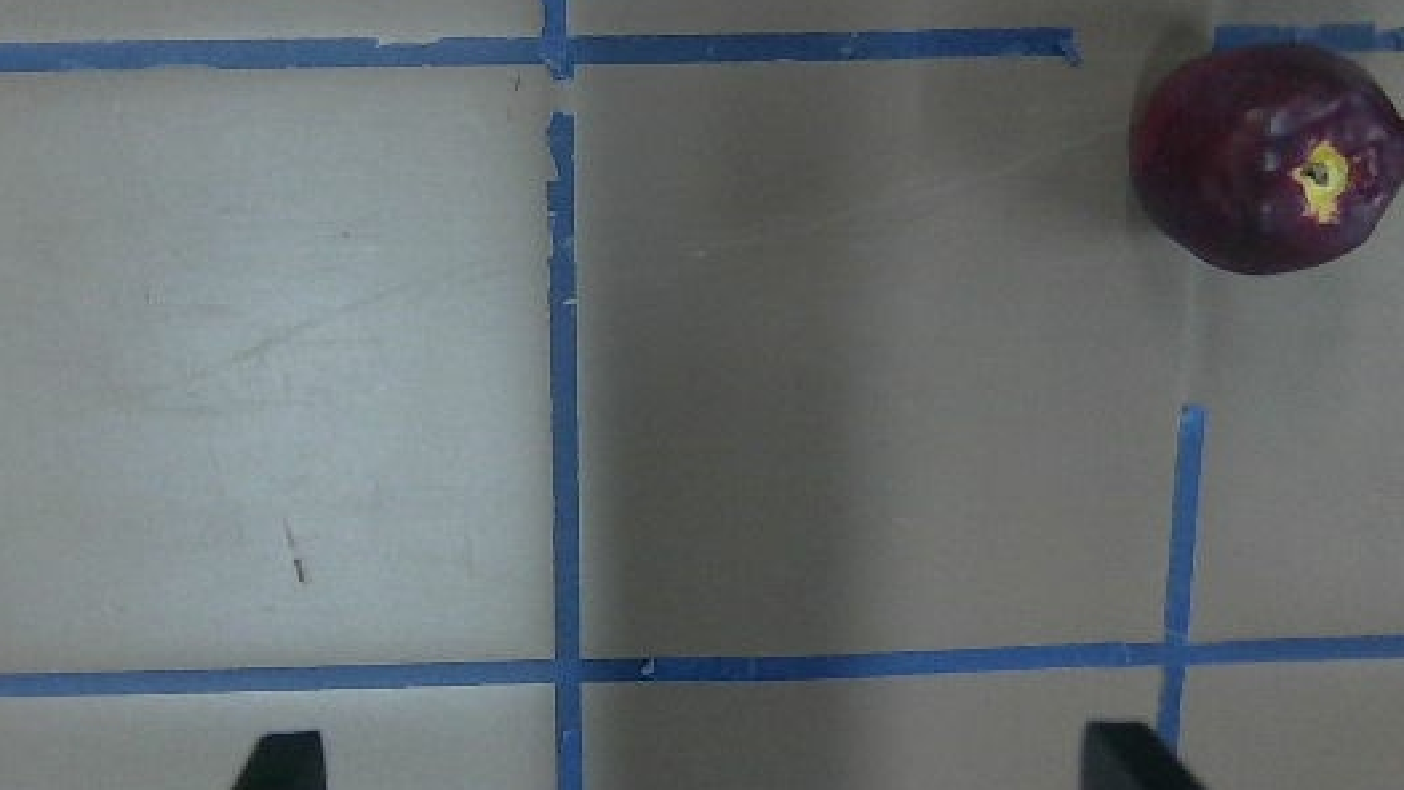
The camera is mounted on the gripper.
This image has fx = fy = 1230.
To grasp the dark maroon apple, the gripper must open about 3.2 inches.
The distance from the camera to the dark maroon apple is 15.1 inches.
